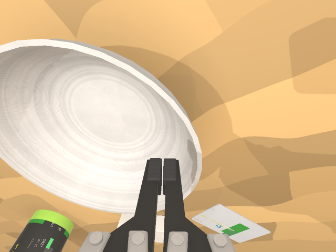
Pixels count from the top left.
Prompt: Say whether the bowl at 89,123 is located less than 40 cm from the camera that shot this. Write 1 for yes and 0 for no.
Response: 1

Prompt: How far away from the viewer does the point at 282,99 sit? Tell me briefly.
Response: 15.2 cm, roughly.

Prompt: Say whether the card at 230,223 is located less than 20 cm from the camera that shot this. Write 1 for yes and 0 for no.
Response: 0

